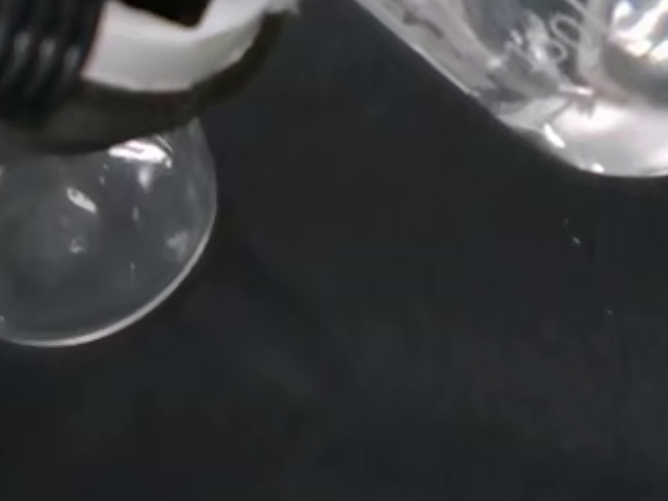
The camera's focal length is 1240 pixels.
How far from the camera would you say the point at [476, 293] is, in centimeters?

24.5 centimeters

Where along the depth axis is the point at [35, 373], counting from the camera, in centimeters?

24.9 centimeters

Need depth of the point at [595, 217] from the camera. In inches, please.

9.8 inches

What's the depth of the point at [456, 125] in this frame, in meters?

0.265 meters

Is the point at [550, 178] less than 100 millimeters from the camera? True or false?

false

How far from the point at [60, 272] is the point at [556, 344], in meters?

0.102 meters

